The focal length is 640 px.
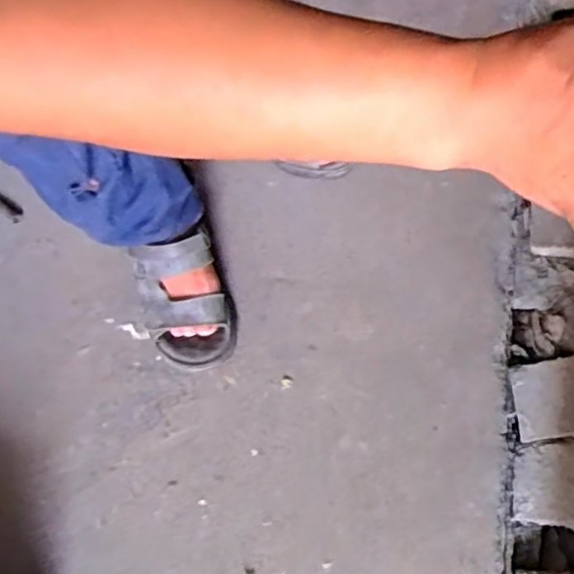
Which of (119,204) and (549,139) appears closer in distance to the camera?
(549,139)

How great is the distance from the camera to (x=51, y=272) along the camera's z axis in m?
0.924

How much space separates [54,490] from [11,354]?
0.592 feet

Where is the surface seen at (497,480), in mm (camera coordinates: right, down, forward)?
(255, 235, 723)

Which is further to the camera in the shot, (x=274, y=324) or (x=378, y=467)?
(x=274, y=324)

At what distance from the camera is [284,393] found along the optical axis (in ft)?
2.637

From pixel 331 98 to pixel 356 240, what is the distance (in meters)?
0.590

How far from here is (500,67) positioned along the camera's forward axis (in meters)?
0.262

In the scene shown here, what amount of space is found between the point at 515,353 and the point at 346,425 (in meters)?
0.245

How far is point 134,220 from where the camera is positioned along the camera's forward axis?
780mm

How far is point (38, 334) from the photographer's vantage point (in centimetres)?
88.6

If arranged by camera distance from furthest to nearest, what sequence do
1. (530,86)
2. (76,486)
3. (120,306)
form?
1. (120,306)
2. (76,486)
3. (530,86)

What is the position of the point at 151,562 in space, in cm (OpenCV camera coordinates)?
(-15.0, 32.5, 77.9)

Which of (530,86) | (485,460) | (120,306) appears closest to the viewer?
(530,86)

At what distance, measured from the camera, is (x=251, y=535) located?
756 millimetres

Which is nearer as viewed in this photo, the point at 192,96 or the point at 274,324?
the point at 192,96

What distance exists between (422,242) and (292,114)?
58.9 centimetres

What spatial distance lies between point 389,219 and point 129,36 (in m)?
0.634

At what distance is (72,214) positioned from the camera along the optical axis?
0.753 metres

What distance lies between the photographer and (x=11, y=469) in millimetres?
832

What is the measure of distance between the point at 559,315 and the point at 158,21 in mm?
699

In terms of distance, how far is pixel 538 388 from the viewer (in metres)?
0.787

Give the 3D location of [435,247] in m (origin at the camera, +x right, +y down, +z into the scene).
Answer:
(0.203, -0.053, 0.835)
